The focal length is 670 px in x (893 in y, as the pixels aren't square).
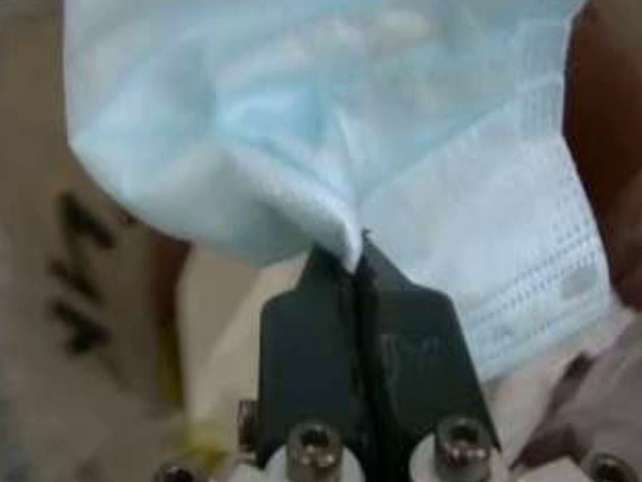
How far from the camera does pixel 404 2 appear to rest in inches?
5.36

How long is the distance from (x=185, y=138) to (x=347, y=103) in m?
0.033

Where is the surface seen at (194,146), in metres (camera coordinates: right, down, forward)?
(-0.025, -0.014, 0.134)

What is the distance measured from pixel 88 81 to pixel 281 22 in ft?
0.127

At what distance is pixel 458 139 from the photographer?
0.150 m

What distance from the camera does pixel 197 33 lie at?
129 millimetres

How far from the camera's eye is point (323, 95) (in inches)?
5.42

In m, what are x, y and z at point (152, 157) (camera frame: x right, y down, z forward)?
(-0.034, -0.013, 0.134)

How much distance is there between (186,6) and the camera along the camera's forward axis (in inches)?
5.00

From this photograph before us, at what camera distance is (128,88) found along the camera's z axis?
13.1 centimetres

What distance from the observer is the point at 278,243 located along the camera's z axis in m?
0.141

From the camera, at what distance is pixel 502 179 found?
15.0 cm

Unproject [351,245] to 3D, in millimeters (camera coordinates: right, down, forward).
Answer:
(6, 1, 130)

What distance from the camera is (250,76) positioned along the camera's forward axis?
133mm
